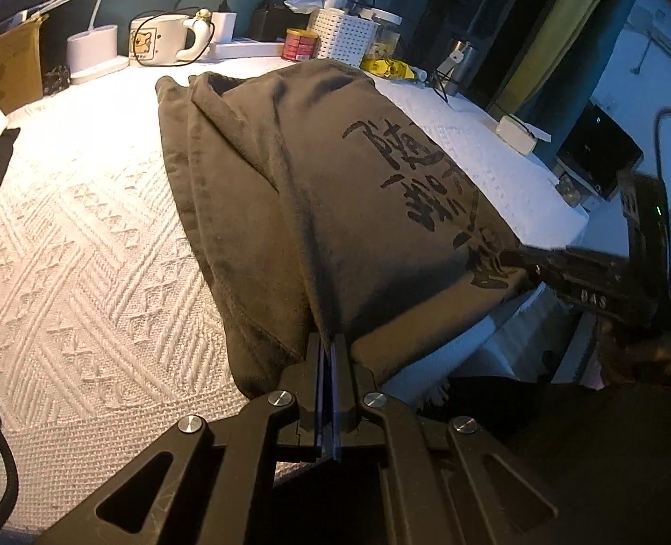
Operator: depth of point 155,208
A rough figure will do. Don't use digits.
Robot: Six inches.
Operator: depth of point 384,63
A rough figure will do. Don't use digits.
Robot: Eighteen inches.
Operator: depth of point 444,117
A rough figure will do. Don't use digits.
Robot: Seventeen inches.
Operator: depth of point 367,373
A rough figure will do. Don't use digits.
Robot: Four inches.
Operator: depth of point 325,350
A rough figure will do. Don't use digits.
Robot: Four inches.
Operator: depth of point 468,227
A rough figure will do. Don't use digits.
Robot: Eight inches.
